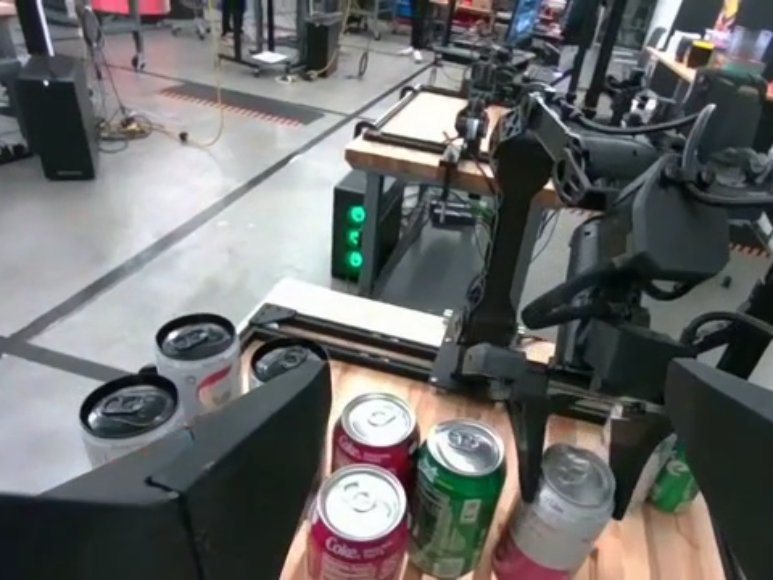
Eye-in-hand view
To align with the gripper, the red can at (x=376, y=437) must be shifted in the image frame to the right.
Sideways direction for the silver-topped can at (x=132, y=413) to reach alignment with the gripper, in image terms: right.
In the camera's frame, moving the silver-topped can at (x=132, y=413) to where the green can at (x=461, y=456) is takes 19.8 cm to the right, 4.1 cm down and 5.0 cm forward.
